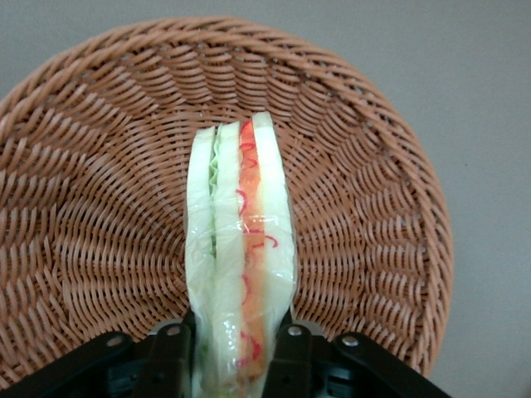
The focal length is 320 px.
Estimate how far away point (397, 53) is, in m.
0.239
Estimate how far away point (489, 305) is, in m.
0.257
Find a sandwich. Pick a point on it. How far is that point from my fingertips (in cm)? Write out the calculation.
Where the fingertips would meet: at (243, 306), depth ≈ 16.3 cm
Sandwich: at (240, 224), depth ≈ 14.2 cm
Ahead = object depth - fingertip depth = 14.2 - 16.3 = -2.1 cm
Right of the fingertips ≈ 0.0 cm
Down from the fingertips ≈ -4.3 cm
Total distance = √(ahead² + right² + down²) = √((-2.1)² + 0.0² + (-4.3)²) = 4.8 cm
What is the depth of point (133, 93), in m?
0.198
